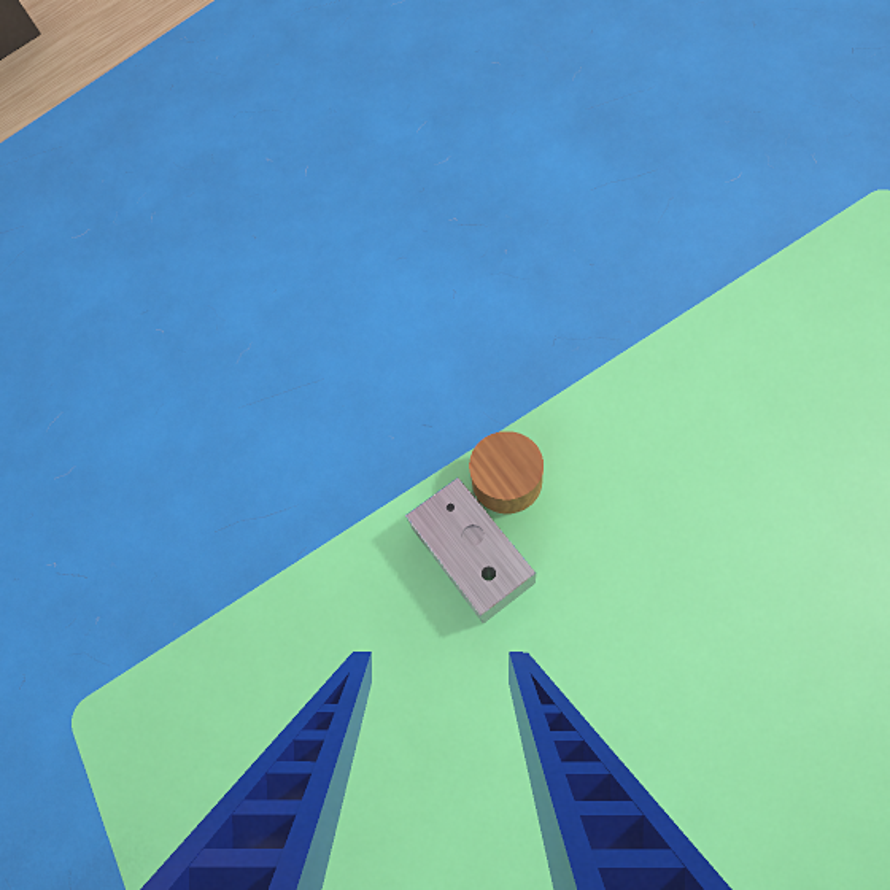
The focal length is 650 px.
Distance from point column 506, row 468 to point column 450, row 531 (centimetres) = 4
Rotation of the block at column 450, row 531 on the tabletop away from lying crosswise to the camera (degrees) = 54
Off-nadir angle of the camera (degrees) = 25
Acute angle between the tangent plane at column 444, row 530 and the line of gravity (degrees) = 90
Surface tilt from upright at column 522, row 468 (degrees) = 90
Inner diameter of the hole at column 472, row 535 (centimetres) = 1
